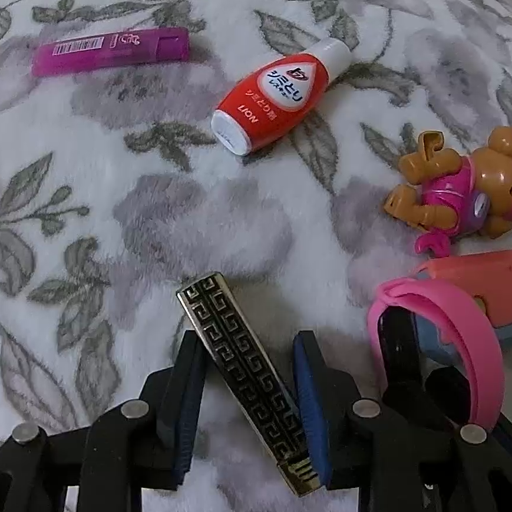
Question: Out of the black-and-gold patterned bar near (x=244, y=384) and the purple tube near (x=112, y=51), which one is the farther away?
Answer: The purple tube.

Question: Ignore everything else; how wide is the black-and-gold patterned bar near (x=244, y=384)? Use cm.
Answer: My estimate is 1.6 centimeters.

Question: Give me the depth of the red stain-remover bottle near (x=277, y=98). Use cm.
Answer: Depth: 13.2 centimeters.

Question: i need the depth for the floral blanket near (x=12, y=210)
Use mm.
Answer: The camera is 133 millimeters from the floral blanket near (x=12, y=210).

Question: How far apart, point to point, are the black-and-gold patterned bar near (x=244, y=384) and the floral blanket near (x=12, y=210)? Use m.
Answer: Estimated: 0.119 meters.

